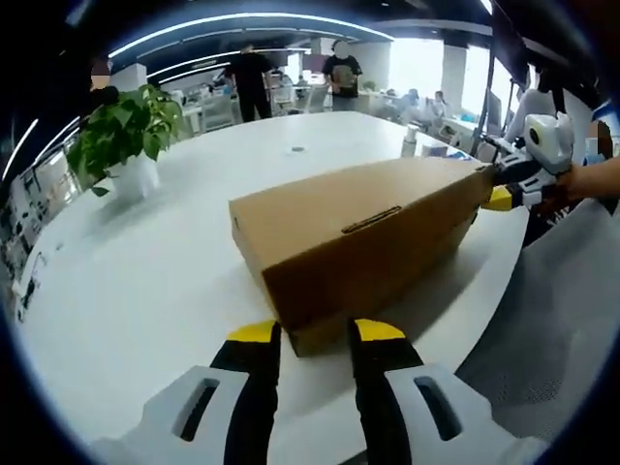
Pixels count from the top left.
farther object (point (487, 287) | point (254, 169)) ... point (254, 169)
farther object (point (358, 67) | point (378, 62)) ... point (378, 62)
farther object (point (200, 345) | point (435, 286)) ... point (435, 286)
